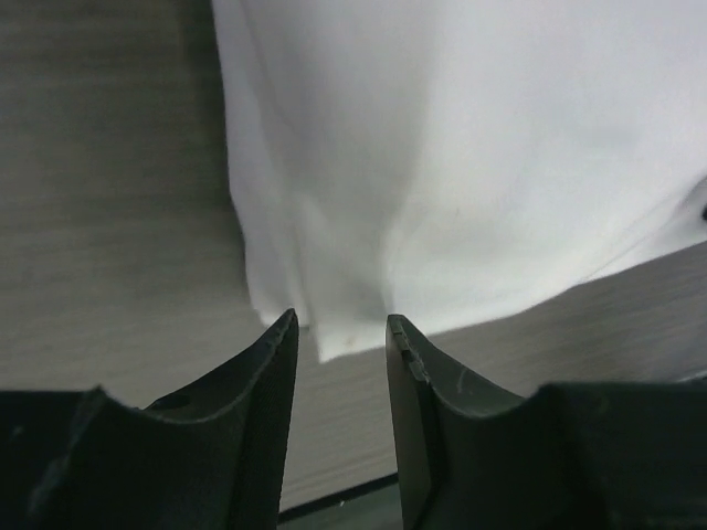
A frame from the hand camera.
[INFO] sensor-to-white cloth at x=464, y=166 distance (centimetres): 14.7
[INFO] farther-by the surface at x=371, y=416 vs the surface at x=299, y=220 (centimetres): 10.0
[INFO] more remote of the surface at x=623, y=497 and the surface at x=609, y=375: surface at x=609, y=375
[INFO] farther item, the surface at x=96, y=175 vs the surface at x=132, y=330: surface at x=132, y=330
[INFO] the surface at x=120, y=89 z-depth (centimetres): 10.2
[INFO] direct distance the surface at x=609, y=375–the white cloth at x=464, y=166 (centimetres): 28.1
